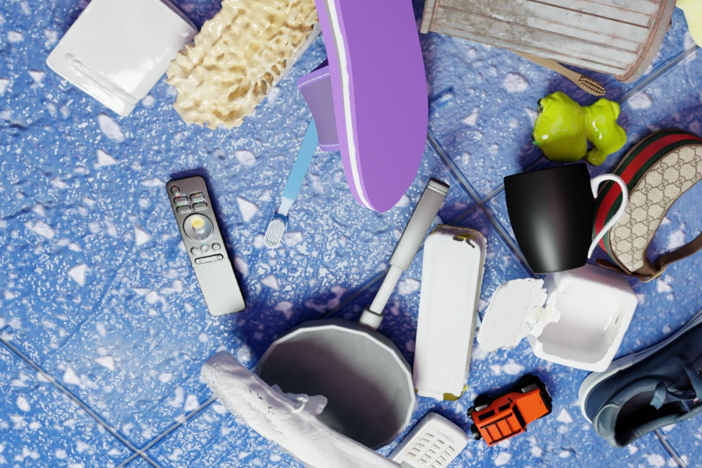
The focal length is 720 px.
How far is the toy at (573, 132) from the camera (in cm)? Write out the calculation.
Opposite edges: (532, 134), (626, 134)
Physical size parallel to the image plane ~ 9.4 cm
Size in pixels = 626 - 532 = 94 px
Depth = focal length * physical size / size in pixels = 720 * 9.4 / 94 = 72.0 cm
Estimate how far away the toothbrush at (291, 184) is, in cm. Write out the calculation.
Opposite edges: (315, 126), (268, 247)
Physical size parallel to the image plane ~ 13.0 cm
Size in pixels = sqrt((315 - 268)**2 + (247 - 126)**2) = 130 px
Depth = focal length * physical size / size in pixels = 720 * 13.0 / 130 = 72.0 cm
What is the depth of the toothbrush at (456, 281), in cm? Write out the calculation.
Opposite edges: (456, 226), (446, 350)
Physical size parallel to the image plane ~ 13.6 cm
Size in pixels = sqrt((456 - 446)**2 + (350 - 226)**2) = 124 px
Depth = focal length * physical size / size in pixels = 720 * 13.6 / 124 = 79.0 cm
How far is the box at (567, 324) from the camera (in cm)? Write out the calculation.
Opposite edges: (482, 317), (631, 317)
Physical size parallel to the image plane ~ 16.1 cm
Size in pixels = 631 - 482 = 149 px
Depth = focal length * physical size / size in pixels = 720 * 16.1 / 149 = 77.8 cm
